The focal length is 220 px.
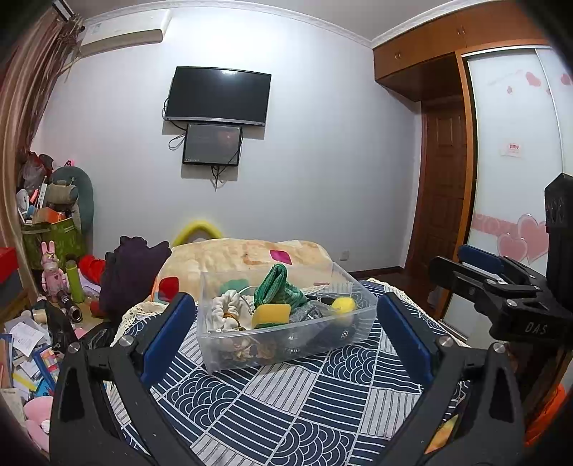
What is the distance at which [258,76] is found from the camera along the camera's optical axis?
52.47 inches

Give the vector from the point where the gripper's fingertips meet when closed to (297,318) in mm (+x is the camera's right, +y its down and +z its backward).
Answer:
(16, 89, -168)

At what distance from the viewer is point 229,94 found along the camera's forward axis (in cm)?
131.0

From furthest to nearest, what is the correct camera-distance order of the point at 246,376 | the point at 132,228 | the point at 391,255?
1. the point at 391,255
2. the point at 132,228
3. the point at 246,376

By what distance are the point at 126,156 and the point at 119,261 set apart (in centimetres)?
104.1

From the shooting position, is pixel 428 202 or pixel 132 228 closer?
pixel 132 228

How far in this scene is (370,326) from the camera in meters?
0.30

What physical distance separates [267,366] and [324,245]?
5.684 feet

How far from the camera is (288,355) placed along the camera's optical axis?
0.27 metres

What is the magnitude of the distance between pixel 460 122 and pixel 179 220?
269.4 cm

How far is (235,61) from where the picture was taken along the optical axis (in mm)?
1298

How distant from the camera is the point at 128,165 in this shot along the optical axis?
1.24m

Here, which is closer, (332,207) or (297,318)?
(297,318)

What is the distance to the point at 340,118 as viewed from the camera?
1706mm

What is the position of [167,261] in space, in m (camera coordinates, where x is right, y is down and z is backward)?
(-0.434, 0.105, -0.717)

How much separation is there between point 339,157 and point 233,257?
1.39 metres

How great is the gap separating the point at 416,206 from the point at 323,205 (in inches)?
46.74

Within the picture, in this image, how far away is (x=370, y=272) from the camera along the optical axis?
7.347 feet

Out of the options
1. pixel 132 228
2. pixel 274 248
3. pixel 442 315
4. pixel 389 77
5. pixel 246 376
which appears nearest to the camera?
pixel 246 376

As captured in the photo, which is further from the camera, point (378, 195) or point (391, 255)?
point (391, 255)

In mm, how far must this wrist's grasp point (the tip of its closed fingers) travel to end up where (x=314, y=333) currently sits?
170

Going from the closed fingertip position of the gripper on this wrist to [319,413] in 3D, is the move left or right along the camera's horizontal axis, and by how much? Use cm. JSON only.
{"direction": "right", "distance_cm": 3.7}

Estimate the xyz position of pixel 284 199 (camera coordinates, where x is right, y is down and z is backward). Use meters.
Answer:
(-0.015, -0.257, -1.718)

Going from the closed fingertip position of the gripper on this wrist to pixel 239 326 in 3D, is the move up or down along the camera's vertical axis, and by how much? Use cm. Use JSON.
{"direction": "down", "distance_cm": 8.9}

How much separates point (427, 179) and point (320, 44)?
1751 millimetres

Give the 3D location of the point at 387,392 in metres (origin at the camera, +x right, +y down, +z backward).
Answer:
(0.128, 0.204, -0.204)

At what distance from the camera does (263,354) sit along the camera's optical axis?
253 millimetres
